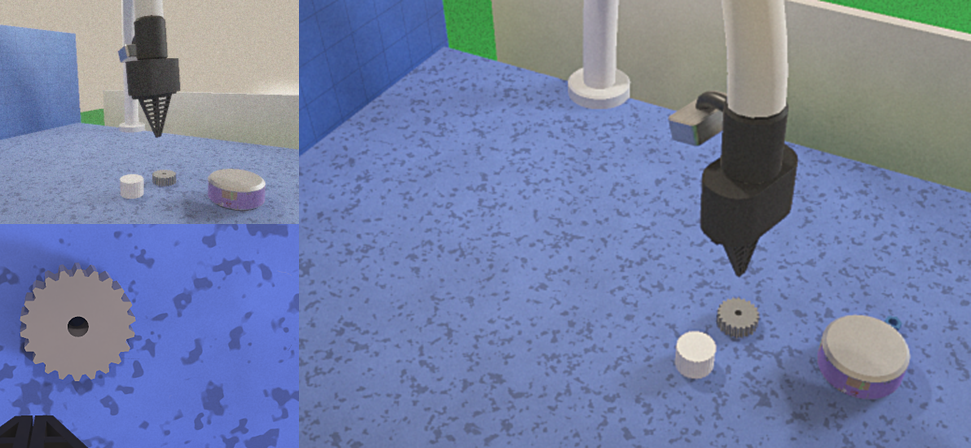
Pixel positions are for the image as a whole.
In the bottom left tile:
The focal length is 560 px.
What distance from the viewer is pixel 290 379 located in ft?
0.824

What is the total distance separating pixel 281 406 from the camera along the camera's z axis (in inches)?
10.01

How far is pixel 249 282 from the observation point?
0.235m

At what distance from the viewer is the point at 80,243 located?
218 mm

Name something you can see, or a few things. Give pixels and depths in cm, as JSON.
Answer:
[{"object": "gear", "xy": [83, 339], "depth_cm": 21.3}]

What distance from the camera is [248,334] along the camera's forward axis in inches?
9.51

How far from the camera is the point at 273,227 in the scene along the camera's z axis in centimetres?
23.1

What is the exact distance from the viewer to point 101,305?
0.211 metres

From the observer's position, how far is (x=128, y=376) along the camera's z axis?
0.237 m

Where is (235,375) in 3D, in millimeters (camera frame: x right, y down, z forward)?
(36, 17, 246)
